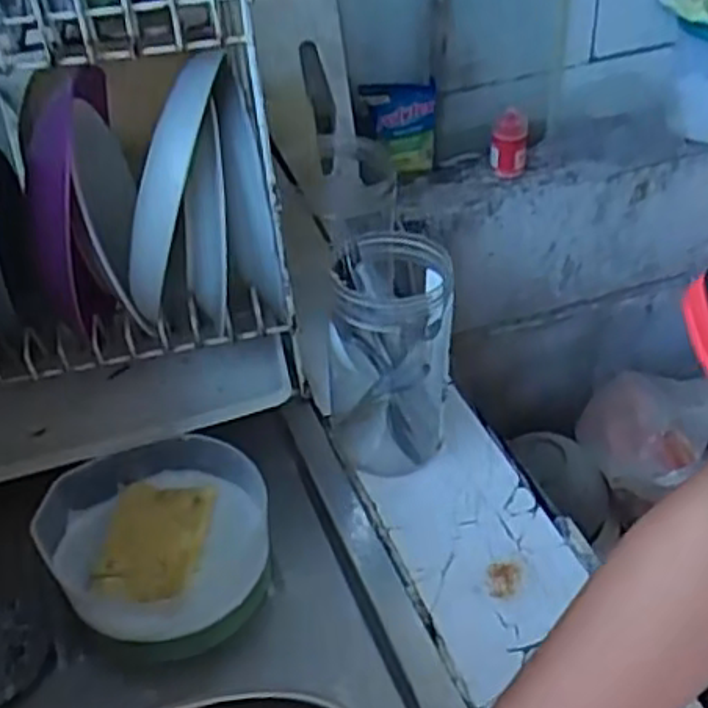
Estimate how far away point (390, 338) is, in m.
0.614
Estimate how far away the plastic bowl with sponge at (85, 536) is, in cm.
60.6
